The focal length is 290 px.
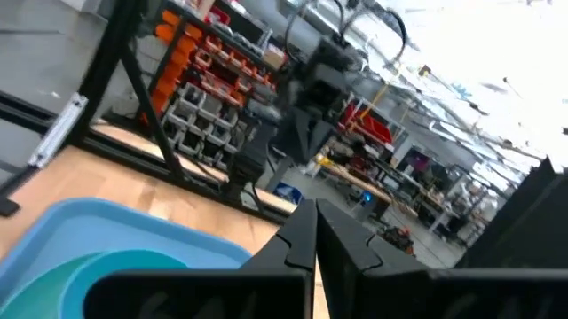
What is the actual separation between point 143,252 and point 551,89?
5.202 metres

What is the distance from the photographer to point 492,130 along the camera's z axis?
191.95 inches

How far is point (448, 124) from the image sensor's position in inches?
199.88

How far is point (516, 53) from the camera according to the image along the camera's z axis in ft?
12.099

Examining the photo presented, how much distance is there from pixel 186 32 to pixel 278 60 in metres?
0.782

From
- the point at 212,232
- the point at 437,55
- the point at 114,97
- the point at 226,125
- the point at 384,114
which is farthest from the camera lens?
the point at 384,114

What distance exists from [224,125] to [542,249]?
8.241 ft

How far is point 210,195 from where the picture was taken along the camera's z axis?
70.2 cm

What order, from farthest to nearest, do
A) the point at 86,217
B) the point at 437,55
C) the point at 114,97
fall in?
the point at 437,55, the point at 114,97, the point at 86,217

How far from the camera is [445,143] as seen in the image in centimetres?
514.7

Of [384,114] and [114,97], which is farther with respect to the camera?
[384,114]

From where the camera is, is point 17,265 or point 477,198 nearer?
point 17,265

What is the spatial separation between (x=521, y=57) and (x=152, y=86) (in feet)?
14.632

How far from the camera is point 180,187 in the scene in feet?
2.213

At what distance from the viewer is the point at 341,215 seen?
3.45 inches

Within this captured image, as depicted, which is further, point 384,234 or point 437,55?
point 437,55

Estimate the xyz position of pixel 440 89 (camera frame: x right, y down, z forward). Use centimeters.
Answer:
(270.0, -123.3, 495.6)

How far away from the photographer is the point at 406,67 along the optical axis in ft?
16.372

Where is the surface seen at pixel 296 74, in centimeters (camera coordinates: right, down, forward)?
(1.8, -13.9, 46.2)

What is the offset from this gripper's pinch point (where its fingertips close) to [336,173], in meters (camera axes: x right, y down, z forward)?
(0.471, 0.100, 2.589)

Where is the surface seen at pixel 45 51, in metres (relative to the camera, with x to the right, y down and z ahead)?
(-2.559, -1.162, 3.024)

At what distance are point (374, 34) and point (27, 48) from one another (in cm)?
466.9

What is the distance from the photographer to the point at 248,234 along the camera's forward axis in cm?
67.1

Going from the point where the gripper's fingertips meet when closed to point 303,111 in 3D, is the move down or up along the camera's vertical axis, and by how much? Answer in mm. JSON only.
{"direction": "up", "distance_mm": 87}

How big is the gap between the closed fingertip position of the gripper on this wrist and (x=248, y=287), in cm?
7.6

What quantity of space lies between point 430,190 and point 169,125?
4.644 meters

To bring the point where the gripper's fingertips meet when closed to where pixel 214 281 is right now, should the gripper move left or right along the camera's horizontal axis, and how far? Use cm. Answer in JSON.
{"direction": "left", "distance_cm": 1.9}
